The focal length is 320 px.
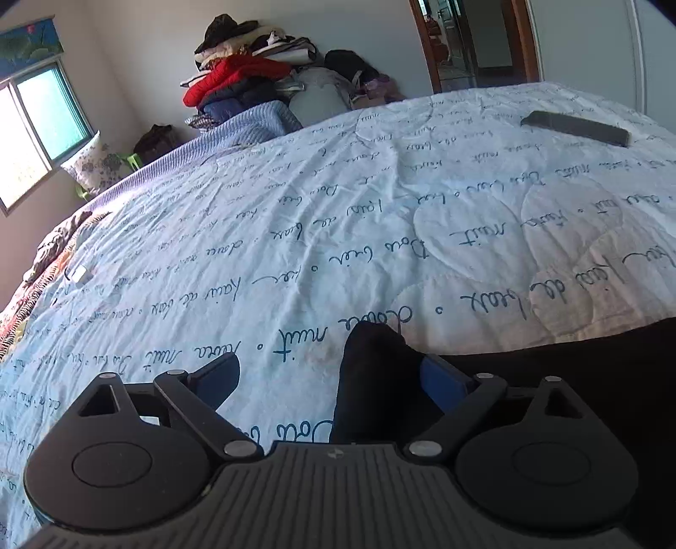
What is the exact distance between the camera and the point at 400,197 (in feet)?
0.933

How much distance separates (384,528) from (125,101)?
3.515 metres

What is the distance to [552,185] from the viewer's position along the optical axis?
0.225 metres

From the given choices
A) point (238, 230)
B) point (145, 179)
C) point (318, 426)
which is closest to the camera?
point (318, 426)

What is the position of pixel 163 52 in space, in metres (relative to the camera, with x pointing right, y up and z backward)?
(-1.514, 2.041, -1.912)

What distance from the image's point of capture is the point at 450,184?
0.901 feet

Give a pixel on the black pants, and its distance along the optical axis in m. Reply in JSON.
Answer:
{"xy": [549, 355], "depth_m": 0.133}

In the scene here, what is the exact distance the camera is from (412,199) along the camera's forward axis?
10.89 inches

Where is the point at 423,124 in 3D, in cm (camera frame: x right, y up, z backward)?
(13.3, 23.7, -41.6)

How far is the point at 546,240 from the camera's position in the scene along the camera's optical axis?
0.188 meters

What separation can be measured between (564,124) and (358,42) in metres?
2.279

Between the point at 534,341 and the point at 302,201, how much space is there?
272 mm

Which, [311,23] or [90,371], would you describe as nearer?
[90,371]

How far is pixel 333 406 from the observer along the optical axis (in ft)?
0.526

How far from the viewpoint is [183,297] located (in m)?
0.280

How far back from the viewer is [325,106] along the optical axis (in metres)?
1.775

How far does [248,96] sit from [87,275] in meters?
1.604

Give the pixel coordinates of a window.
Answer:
(38, 131)

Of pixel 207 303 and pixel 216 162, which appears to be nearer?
pixel 207 303
